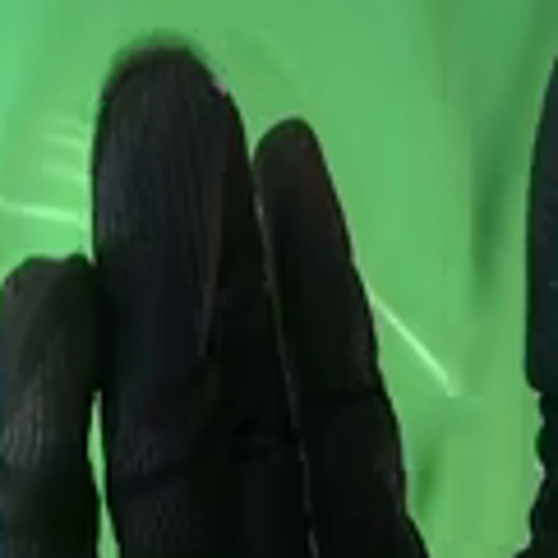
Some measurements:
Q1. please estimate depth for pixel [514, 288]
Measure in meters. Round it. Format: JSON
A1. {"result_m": 1.29}

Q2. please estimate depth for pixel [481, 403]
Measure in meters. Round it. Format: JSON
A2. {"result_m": 1.30}

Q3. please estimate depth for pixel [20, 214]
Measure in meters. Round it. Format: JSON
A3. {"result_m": 1.12}

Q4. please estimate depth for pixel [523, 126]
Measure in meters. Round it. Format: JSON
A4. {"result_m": 1.26}

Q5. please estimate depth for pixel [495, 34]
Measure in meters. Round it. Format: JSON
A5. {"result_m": 1.22}

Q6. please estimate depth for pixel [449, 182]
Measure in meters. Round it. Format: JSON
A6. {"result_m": 1.26}

